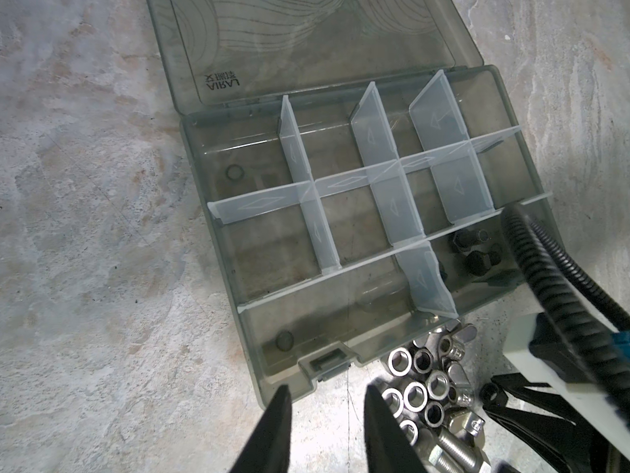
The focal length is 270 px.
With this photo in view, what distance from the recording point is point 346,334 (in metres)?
0.239

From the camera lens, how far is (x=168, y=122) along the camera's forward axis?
0.240m

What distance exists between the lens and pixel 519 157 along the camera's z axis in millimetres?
261

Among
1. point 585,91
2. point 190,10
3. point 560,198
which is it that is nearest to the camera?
point 190,10

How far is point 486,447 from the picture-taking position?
25.0cm

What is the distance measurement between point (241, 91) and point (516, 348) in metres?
0.271

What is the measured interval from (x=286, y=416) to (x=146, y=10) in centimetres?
32.5

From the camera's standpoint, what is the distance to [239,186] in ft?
0.789

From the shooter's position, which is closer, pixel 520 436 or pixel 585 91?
pixel 520 436

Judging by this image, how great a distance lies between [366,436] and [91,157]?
263 millimetres

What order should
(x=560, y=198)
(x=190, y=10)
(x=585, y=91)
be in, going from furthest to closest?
(x=585, y=91) → (x=560, y=198) → (x=190, y=10)

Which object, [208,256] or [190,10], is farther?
[190,10]

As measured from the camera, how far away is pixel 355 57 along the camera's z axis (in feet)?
0.949

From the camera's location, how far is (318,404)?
0.742 feet

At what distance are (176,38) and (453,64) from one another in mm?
292

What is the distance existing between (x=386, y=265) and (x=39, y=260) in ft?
0.893

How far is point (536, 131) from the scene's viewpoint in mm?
330

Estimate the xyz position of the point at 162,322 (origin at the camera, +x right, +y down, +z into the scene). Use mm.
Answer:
(-117, 62, 213)

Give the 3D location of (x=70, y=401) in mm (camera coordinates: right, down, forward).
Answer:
(-169, 107, 194)

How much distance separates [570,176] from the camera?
330mm

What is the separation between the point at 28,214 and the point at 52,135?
59 mm

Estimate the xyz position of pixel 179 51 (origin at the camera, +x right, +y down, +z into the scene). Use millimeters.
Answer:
(-111, -143, 234)
